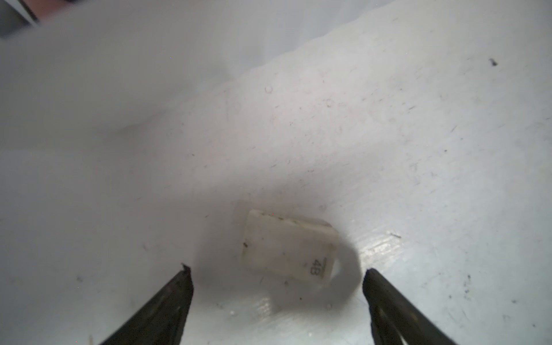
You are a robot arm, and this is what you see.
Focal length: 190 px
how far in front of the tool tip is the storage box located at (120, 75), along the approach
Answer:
The forward distance from the fingertips along the tool axis to the storage box located at (120, 75) is 39mm.
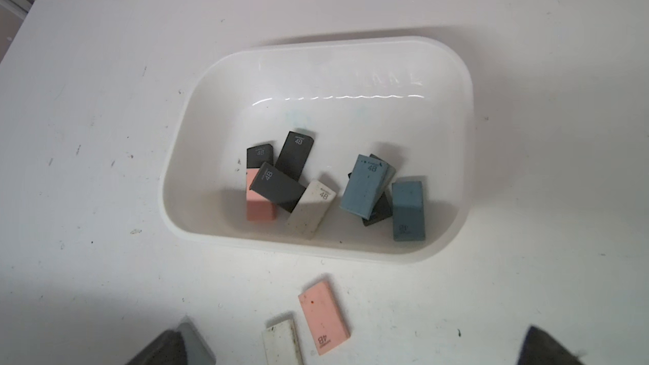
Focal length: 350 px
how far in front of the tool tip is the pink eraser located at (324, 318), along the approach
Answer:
The forward distance from the fingertips along the tool axis to the pink eraser located at (324, 318) is 122mm.
